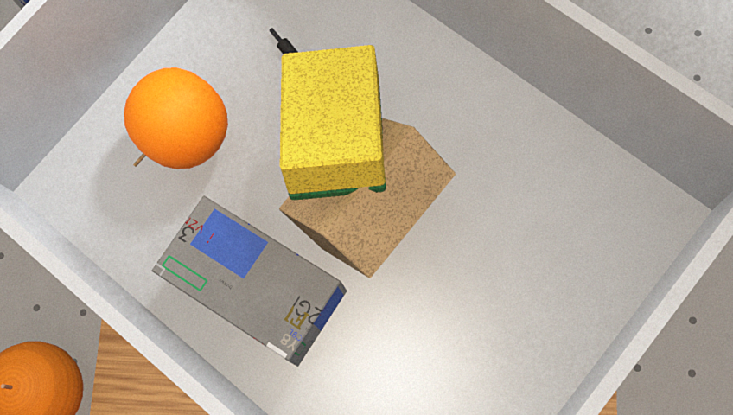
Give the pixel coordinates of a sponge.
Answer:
(331, 123)

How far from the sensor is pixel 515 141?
61.2 centimetres

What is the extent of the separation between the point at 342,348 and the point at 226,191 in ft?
0.445

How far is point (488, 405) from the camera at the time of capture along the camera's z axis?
568mm

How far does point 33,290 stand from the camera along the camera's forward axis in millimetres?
618

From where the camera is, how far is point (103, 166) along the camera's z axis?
635 mm

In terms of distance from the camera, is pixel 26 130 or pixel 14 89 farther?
pixel 26 130

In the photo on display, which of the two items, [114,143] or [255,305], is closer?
[255,305]

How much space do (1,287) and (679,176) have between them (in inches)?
18.14

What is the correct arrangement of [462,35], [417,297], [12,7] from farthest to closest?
[12,7] > [462,35] > [417,297]

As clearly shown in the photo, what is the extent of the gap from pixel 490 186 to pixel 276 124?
0.509 feet

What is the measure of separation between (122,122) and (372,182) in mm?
217

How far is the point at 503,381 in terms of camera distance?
0.571 meters

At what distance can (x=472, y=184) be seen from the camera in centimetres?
60.7

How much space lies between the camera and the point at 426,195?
1.812ft

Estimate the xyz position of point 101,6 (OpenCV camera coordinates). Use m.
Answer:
(-0.172, -0.130, 0.585)

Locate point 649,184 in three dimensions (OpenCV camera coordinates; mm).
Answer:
(187, -15, 596)

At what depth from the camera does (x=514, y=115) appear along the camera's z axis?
0.617m
